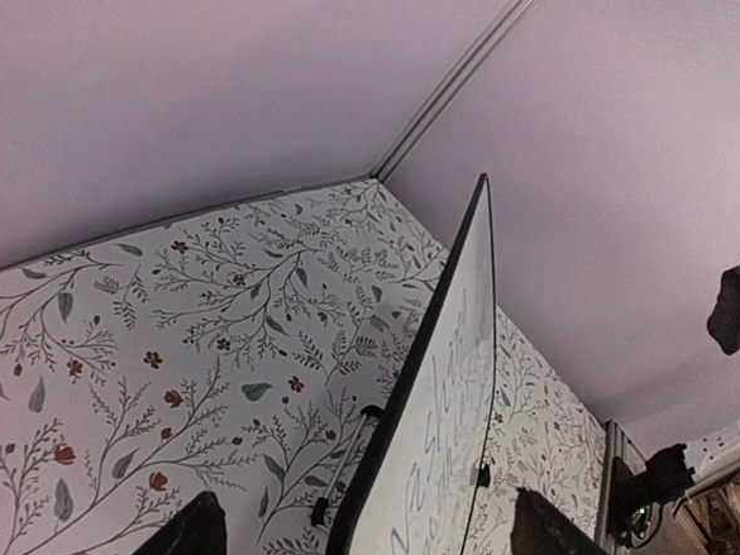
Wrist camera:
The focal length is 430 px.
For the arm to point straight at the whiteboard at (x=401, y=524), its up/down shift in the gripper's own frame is 6.0 centimeters down.
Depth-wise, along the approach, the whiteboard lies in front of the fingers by 3.9 centimeters.
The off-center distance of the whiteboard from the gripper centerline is 1.3 centimeters right.
